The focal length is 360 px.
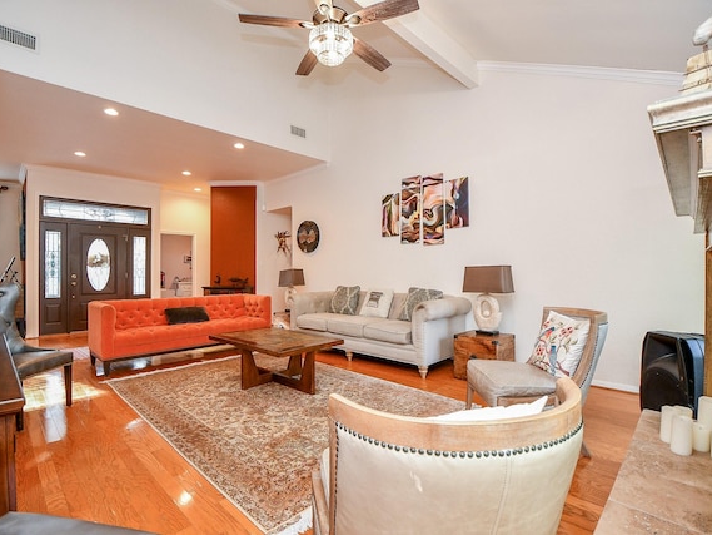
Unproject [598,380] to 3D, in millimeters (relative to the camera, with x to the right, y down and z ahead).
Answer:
(2361, 1096, 3504)

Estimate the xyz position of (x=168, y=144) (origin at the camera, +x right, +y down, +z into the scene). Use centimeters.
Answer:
(-277, -181, 532)

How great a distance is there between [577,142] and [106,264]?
7.94m

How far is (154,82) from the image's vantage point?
4.25 m

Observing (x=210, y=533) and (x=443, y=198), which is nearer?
(x=210, y=533)

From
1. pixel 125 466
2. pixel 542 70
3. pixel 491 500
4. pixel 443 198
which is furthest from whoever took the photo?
pixel 443 198

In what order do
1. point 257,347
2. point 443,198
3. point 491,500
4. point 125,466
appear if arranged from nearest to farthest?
point 491,500
point 125,466
point 257,347
point 443,198

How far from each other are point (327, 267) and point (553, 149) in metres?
3.82

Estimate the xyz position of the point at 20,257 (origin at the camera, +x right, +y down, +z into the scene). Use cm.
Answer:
(-698, -21, 751)

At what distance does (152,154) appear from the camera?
5.77 meters

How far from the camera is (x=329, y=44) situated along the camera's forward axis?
105 inches

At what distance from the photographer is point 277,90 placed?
5510 millimetres

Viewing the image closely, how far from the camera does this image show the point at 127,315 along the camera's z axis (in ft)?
14.1

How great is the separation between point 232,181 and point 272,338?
515 cm

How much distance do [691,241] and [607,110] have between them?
54.8 inches

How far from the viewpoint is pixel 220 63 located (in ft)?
16.0

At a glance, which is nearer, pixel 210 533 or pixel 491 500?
pixel 491 500

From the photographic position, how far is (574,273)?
3.64 m

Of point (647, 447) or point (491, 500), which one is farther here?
point (647, 447)

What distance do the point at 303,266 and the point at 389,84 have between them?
134 inches

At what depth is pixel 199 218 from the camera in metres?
8.93

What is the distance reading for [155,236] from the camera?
761 cm

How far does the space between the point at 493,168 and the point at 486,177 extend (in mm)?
126
